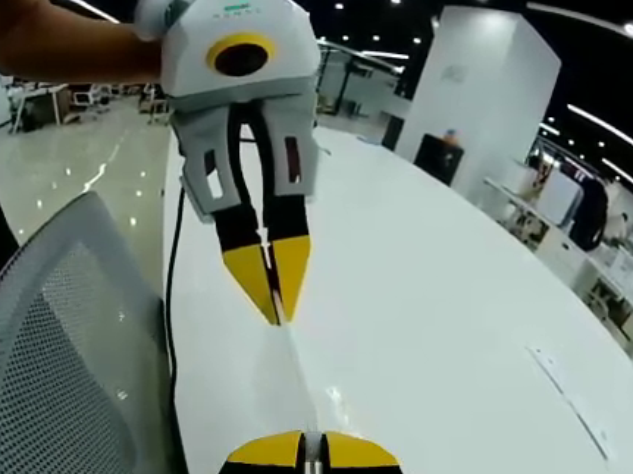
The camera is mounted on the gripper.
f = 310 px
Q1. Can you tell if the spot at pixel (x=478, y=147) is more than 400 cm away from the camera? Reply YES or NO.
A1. NO.

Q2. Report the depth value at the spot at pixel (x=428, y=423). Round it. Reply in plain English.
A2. It's roughly 29 cm from the lens.

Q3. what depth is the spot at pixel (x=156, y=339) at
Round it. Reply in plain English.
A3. The depth is 30 cm.

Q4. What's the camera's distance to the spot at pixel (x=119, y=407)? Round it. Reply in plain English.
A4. It's 20 cm away.

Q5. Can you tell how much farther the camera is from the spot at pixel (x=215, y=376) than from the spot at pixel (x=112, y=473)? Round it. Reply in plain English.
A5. Just about 14 cm.

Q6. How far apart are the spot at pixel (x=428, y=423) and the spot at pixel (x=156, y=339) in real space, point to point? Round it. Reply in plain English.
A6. It's about 33 cm.

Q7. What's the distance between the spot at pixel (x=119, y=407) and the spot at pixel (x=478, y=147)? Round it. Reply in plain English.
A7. The distance is about 260 cm.

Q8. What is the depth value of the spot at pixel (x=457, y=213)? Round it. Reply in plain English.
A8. Approximately 104 cm.

